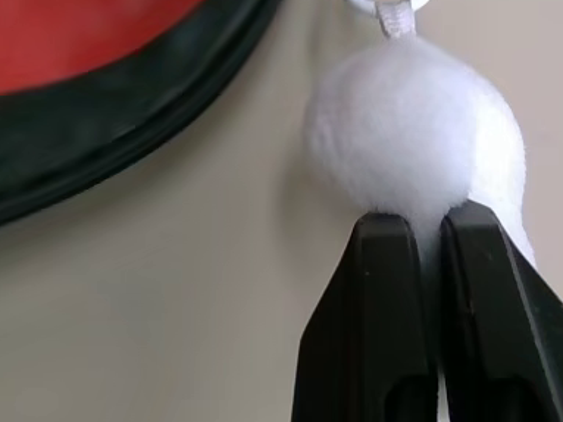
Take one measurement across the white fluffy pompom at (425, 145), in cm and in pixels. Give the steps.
Real size ~ 4.3 cm
Edge pixels: (329, 72), (521, 218)
Apparent size = sqrt((521 - 329)**2 + (218 - 72)**2) = 241 px
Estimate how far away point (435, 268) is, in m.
0.082
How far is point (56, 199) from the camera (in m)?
0.112
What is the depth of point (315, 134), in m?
0.101
